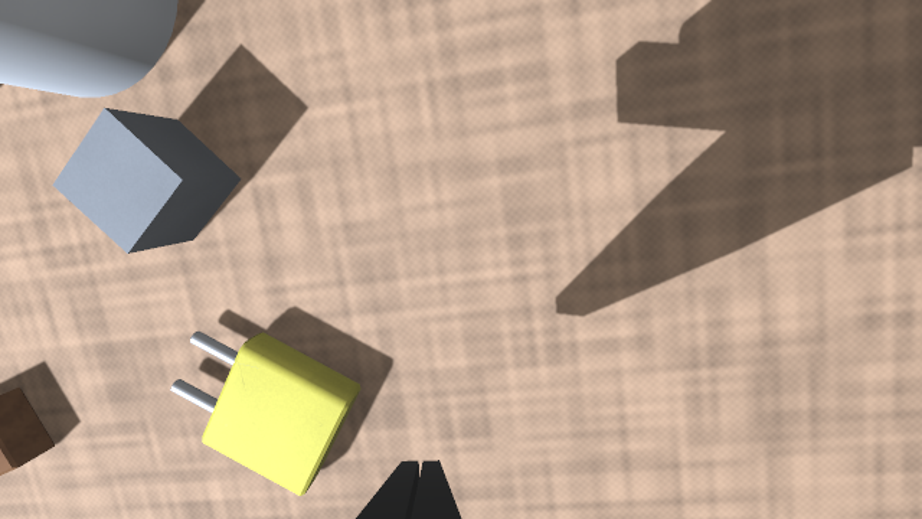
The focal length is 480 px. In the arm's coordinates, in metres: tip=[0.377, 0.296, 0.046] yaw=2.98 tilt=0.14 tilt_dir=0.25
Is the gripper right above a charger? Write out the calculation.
Charger: pixel (274, 408)
Spot straight below the gripper: (446, 394)
Offset right in the image ≈ -0.052 m
Offset up in the image ≈ 0.000 m
Image right, in the arm's axes = (cos(yaw), sin(yaw)) = (cos(2.98), sin(2.98)) = (-0.987, 0.161)
Image up, in the arm's axes = (-sin(yaw), cos(yaw)) = (-0.161, -0.987)
Move = offset right × image right + offset up × image up = -0.052 × (-0.987, 0.161) + 0.000 × (-0.161, -0.987) = (0.051, -0.008) m
New position = tip + move = (0.377, 0.296) + (0.051, -0.008) = (0.428, 0.288) m
Distance to move = √(0.051² + (-0.008)²) = 0.052 m
Lined up (within 0.02 m)? 0.052 ≥ 0.02, so no
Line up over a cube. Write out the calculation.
Cube: pixel (144, 180)
Spot straight below the gripper: (446, 394)
Offset right in the image ≈ -0.074 m
Offset up in the image ≈ 0.069 m
Image right, in the arm's axes = (cos(yaw), sin(yaw)) = (cos(2.98), sin(2.98)) = (-0.987, 0.161)
Image up, in the arm's axes = (-sin(yaw), cos(yaw)) = (-0.161, -0.987)
Move = offset right × image right + offset up × image up = -0.074 × (-0.987, 0.161) + 0.069 × (-0.161, -0.987) = (0.062, -0.080) m
New position = tip + move = (0.377, 0.296) + (0.062, -0.080) = (0.439, 0.216) m
Distance to move = √(0.062² + (-0.080)²) = 0.101 m
Already lined up (within 0.02 m)? 0.101 ≥ 0.02, so no
